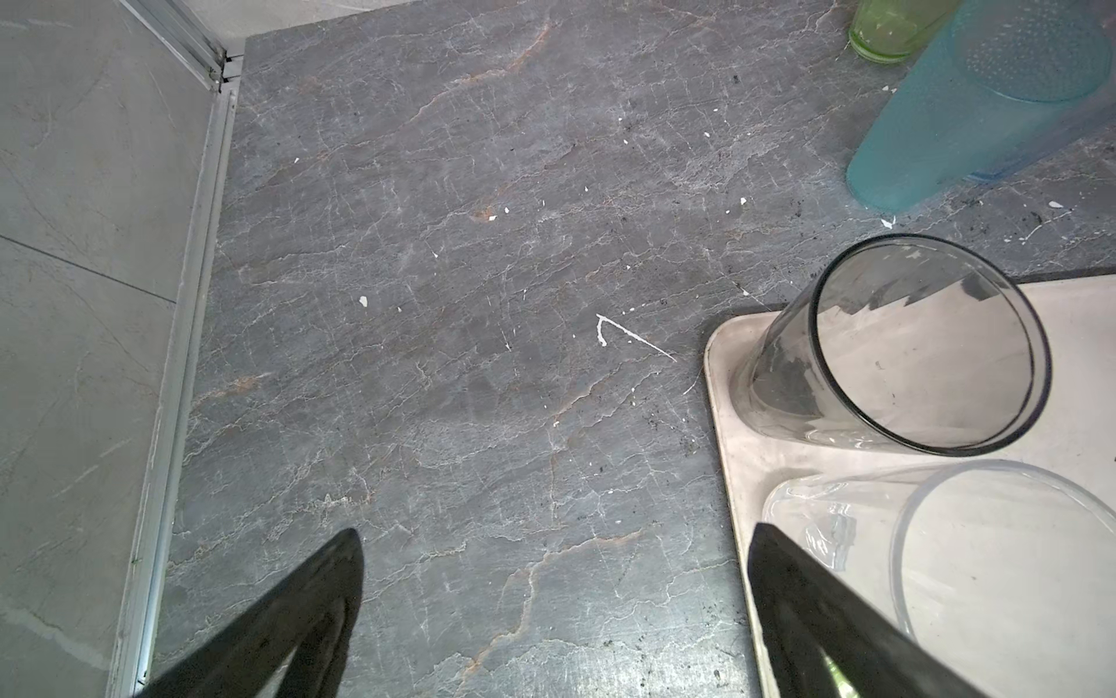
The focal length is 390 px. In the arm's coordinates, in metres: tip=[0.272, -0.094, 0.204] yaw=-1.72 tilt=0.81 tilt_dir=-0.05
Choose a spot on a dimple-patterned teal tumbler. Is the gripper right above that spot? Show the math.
Dimple-patterned teal tumbler: at (1017, 59)
Spot straight below the gripper: (581, 505)
Gap right in the picture: about 0.250 m
Gap up in the picture: about 0.217 m
Picture right, in the arm's axes = (cos(yaw), sin(yaw)) = (cos(-1.72), sin(-1.72)) = (-0.149, -0.989)
Picture up, in the arm's axes = (-sin(yaw), cos(yaw)) = (0.989, -0.149)
Move = gap right * picture right + gap up * picture up = 0.250 * (-0.149, -0.989) + 0.217 * (0.989, -0.149) = (0.177, -0.280) m
Target = tip + move = (0.272, -0.094) + (0.177, -0.280) = (0.449, -0.374) m
Distance to move = sqrt(0.177^2 + (-0.280)^2) = 0.331 m
Lined up (within 0.02 m)? 0.331 >= 0.02, so no
